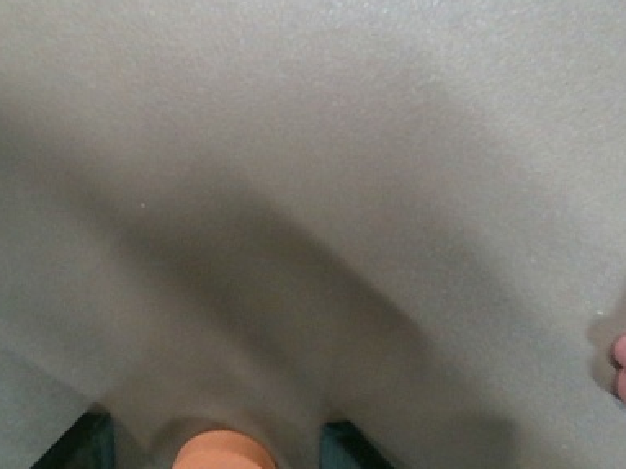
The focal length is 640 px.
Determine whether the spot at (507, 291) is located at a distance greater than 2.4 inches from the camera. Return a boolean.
True
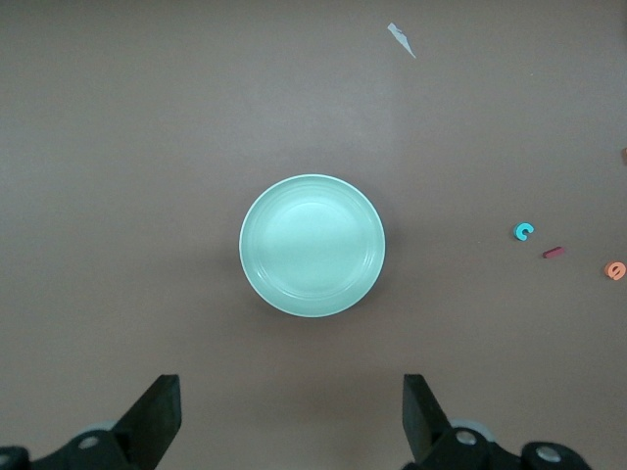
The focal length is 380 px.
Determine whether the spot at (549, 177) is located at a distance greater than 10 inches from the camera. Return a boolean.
True
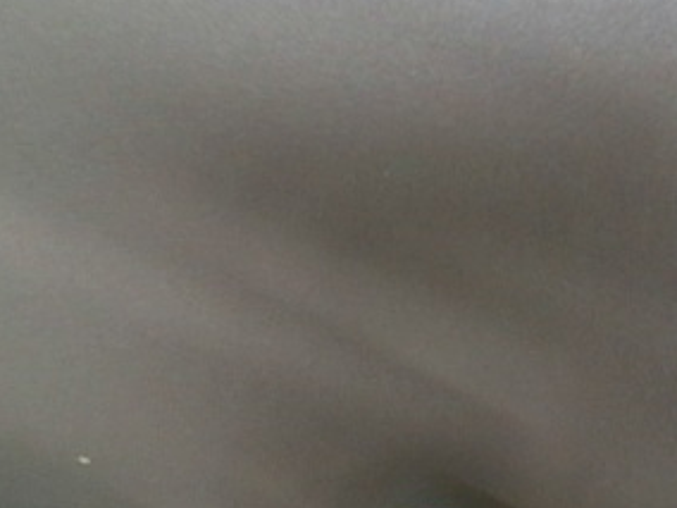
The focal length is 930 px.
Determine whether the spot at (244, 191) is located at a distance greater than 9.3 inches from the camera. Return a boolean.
False
